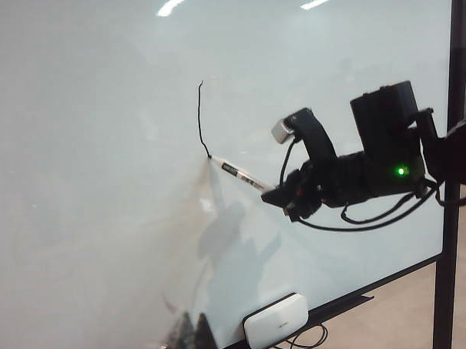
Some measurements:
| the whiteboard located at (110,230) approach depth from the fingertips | 0.34 m |
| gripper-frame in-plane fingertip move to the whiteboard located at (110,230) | left by 0.16 m, then down by 0.22 m |
